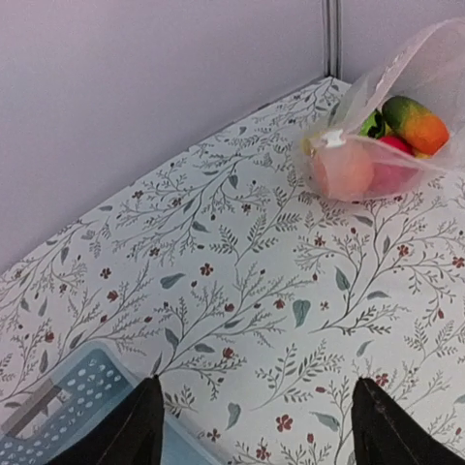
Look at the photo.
Aiming the tool tip at the food at [409, 118] without moving forward requires 172 millimetres right and 56 millimetres up.
